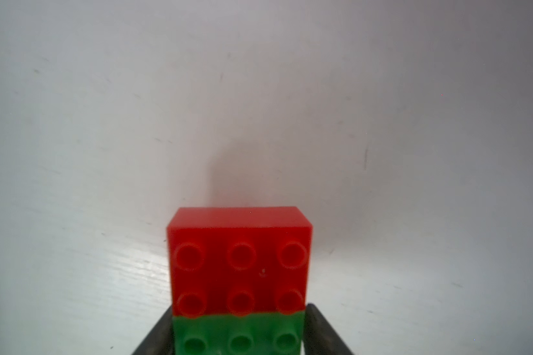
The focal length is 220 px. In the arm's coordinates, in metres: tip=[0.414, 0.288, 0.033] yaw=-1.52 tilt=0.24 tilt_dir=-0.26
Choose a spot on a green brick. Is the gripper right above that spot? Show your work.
Green brick: at (238, 349)
Where the gripper would land: (241, 316)
Gap right in the picture ≈ -0.003 m
Gap up in the picture ≈ 0.006 m, ignoring height (the point only appears below the landing spot because of the viewpoint)
Picture right, in the arm's axes = (cos(yaw), sin(yaw)) = (cos(-1.52), sin(-1.52)) = (0.051, -0.999)
Picture up, in the arm's axes = (-sin(yaw), cos(yaw)) = (0.999, 0.051)
Move = gap right * picture right + gap up * picture up = -0.003 * (0.051, -0.999) + 0.006 * (0.999, 0.051) = (0.006, 0.003) m
New position = tip + move = (0.414, 0.288) + (0.006, 0.003) = (0.420, 0.291) m
Length of the move = sqrt(0.006^2 + 0.003^2) = 0.007 m
Lined up (within 0.02 m)? 0.007 < 0.02, so yes
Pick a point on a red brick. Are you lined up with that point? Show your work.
Red brick: at (240, 268)
Where the gripper would land: (241, 316)
Gap right in the picture ≈ -0.002 m
Gap up in the picture ≈ 0.035 m
Picture right, in the arm's axes = (cos(yaw), sin(yaw)) = (cos(-1.52), sin(-1.52)) = (0.051, -0.999)
Picture up, in the arm's axes = (-sin(yaw), cos(yaw)) = (0.999, 0.051)
Move = gap right * picture right + gap up * picture up = -0.002 * (0.051, -0.999) + 0.035 * (0.999, 0.051) = (0.035, 0.004) m
New position = tip + move = (0.414, 0.288) + (0.035, 0.004) = (0.449, 0.292) m
Length of the move = sqrt(0.035^2 + 0.004^2) = 0.035 m
Lined up (within 0.02 m)? 0.035 >= 0.02, so no
